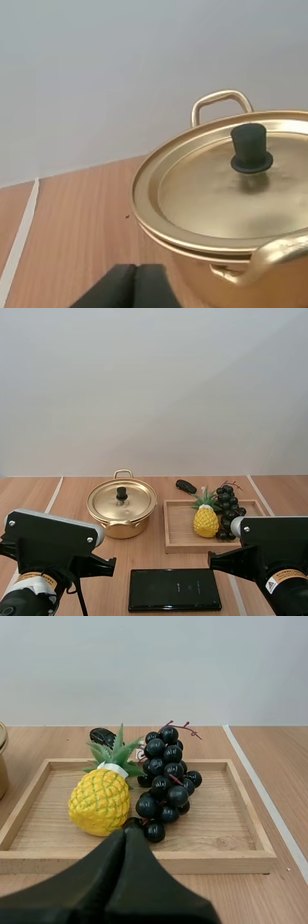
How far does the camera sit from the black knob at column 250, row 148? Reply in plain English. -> Approximately 267 mm.
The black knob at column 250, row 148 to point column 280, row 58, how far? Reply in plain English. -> That's roughly 231 mm.
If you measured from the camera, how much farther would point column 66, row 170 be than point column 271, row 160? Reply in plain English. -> By about 238 mm.
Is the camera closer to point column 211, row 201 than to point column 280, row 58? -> yes
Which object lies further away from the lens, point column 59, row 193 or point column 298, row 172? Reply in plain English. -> Point column 59, row 193, I'd say.
